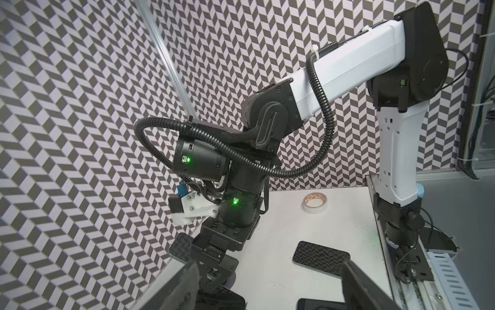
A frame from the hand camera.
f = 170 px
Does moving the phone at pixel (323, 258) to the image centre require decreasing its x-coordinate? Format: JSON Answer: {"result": "yes"}
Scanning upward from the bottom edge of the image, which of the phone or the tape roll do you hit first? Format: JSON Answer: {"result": "the phone"}
